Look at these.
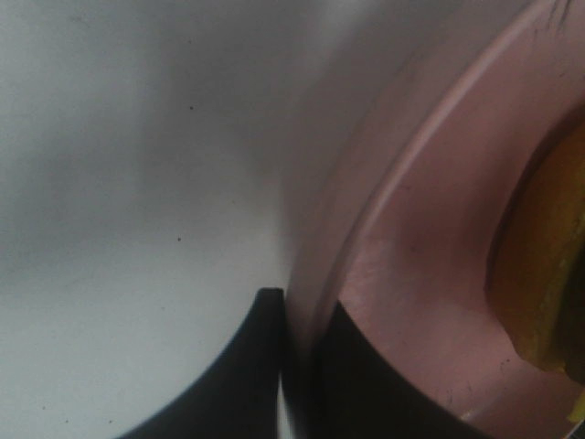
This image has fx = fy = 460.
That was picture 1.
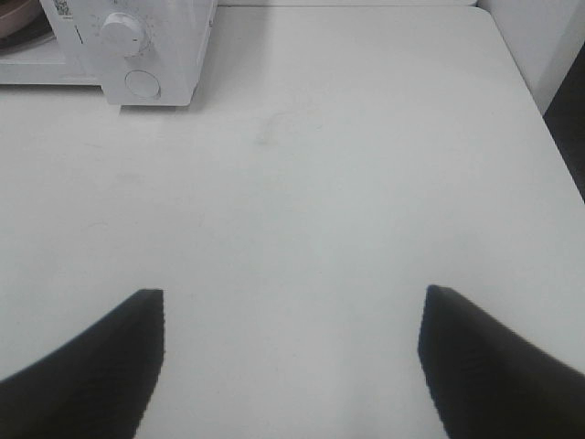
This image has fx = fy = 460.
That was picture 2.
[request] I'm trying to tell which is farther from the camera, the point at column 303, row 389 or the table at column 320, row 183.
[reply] As for the point at column 303, row 389 and the table at column 320, row 183, the farther away is the table at column 320, row 183.
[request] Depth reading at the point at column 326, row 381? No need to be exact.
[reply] The distance from the camera to the point at column 326, row 381 is 331 millimetres.
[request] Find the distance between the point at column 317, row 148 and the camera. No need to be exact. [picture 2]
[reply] Looking through the camera, the point at column 317, row 148 is about 489 millimetres away.
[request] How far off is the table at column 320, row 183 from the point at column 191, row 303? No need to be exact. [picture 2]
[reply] The distance separating the point at column 191, row 303 and the table at column 320, row 183 is roughly 172 millimetres.
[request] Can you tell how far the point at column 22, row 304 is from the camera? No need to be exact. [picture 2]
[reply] The camera sees the point at column 22, row 304 at a depth of 371 millimetres.
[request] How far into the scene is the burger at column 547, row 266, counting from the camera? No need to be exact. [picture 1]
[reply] Along the camera's viewing axis, the burger at column 547, row 266 is 134 millimetres out.
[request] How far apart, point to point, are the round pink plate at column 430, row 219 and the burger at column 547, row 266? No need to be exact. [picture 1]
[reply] The vector from the round pink plate at column 430, row 219 to the burger at column 547, row 266 has a length of 39 millimetres.
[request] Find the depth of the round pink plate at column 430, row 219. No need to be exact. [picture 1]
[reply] From the lens, the round pink plate at column 430, row 219 is about 129 millimetres away.
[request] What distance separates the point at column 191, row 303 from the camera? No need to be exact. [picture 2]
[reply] From where the picture was taken, the point at column 191, row 303 is about 371 millimetres away.
